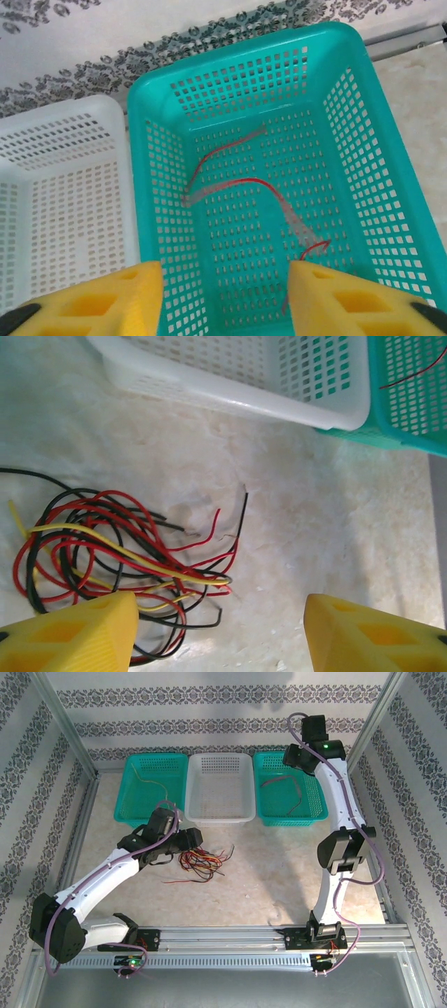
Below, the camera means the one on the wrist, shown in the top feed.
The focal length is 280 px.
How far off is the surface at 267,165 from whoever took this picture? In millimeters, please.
About 372 mm.
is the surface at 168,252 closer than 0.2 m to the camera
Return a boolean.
False
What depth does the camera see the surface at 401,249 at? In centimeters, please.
About 25.7 cm.
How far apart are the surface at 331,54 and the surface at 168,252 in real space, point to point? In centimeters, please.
About 28.2 cm.
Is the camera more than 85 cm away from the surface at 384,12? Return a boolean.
False
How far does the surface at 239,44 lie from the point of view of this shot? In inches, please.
About 12.1 in.
